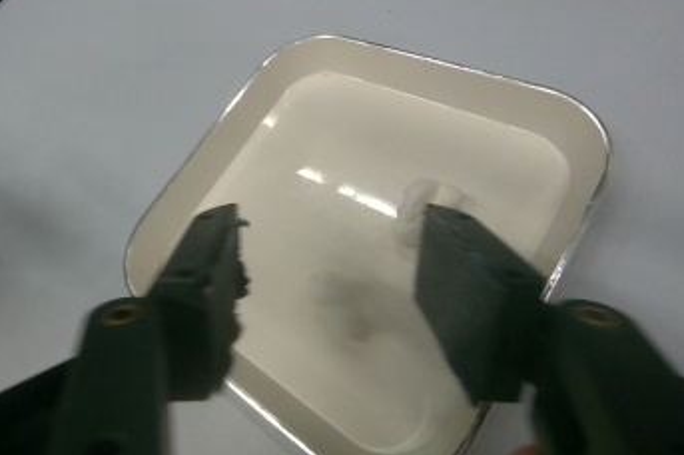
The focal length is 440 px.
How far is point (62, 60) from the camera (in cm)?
30.9
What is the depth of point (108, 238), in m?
0.220
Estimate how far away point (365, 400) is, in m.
0.147
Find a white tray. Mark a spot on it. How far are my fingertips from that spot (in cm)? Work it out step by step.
Where the fingertips would meet: at (320, 242), depth ≈ 11.2 cm
White tray: at (359, 118), depth ≈ 20.0 cm
Ahead = object depth - fingertip depth = 20.0 - 11.2 = 8.8 cm
Right of the fingertips ≈ 2.5 cm
Down from the fingertips ≈ -5.2 cm
Distance = sqrt(ahead^2 + right^2 + down^2) = sqrt(8.8^2 + 2.5^2 + (-5.2)^2) = 10.5 cm
